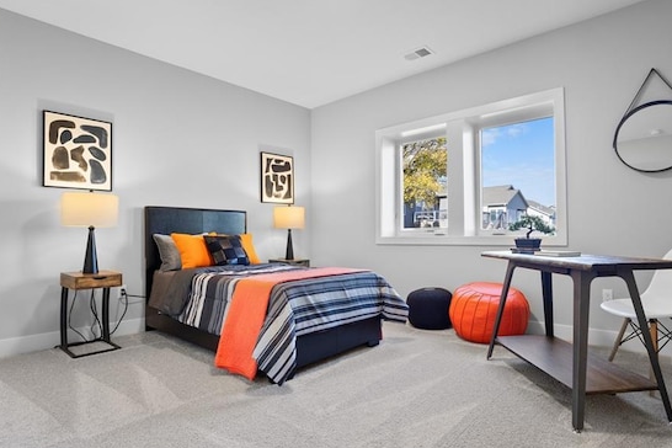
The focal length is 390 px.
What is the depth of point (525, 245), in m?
2.70
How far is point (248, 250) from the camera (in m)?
4.18
